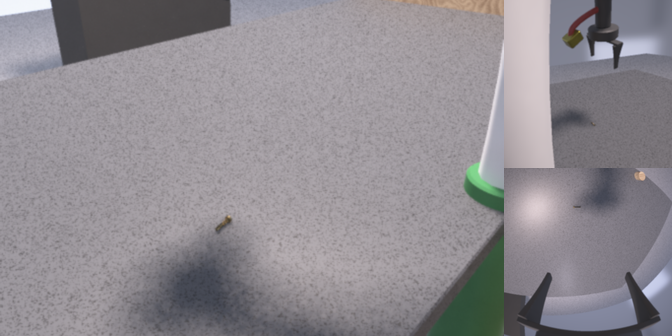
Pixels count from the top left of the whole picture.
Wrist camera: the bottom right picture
The up/down move of the end effector in its own frame that lines it up with the cylinder is 21.4 cm up.
Projected onto the approach axis, the distance from the fingertips to the cylinder comes to 22.2 cm.
